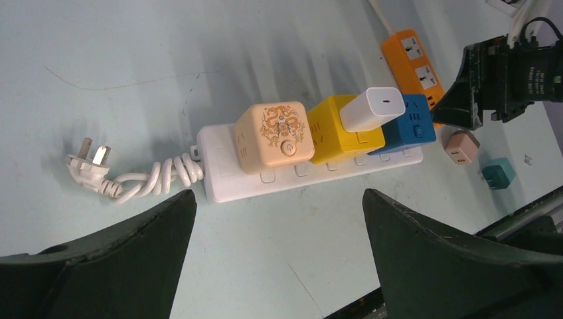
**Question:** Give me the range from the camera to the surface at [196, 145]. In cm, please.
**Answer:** 30.2

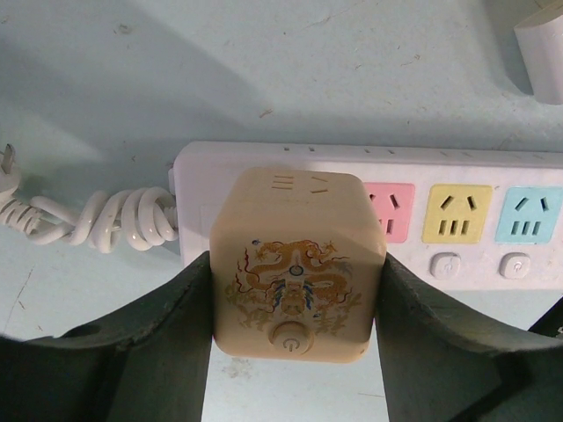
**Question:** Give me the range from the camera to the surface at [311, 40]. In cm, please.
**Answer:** 18.9

